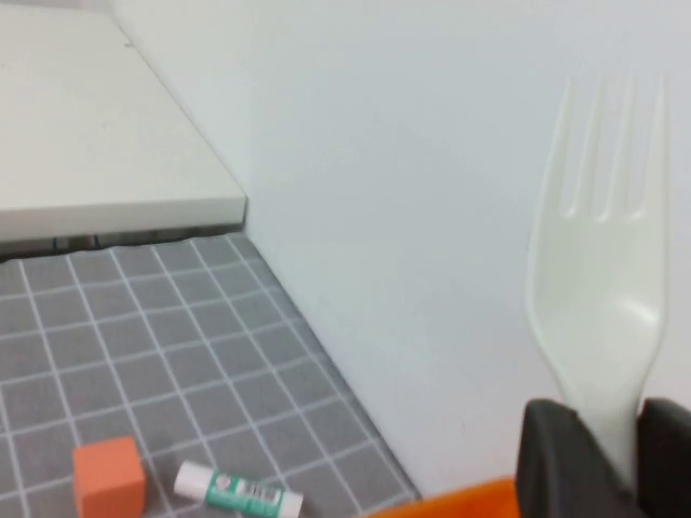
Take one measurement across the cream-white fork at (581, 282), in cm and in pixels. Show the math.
True size ≈ 2.8 cm
Edges: (527, 281), (667, 285)
Size in the image = sqrt((667 - 527)^2 + (285 - 281)^2) = 140 px
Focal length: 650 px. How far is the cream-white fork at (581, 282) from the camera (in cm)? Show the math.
Depth = focal length * true size / size in the image = 650 * 2.8 / 140 = 13.0 cm
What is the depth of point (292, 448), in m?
0.500
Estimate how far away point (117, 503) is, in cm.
40.9
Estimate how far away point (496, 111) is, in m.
0.398
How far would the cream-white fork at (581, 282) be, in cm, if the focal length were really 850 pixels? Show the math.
Depth = focal length * true size / size in the image = 850 * 2.8 / 140 = 17.0 cm
